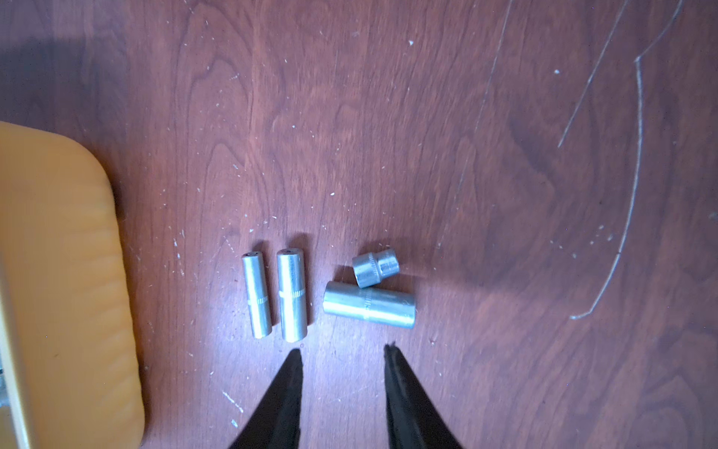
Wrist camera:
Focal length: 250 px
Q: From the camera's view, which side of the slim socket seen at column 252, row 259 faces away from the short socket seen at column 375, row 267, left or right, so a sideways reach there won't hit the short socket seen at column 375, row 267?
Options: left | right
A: left
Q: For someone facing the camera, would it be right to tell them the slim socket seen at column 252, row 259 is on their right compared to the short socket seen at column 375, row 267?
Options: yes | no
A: yes
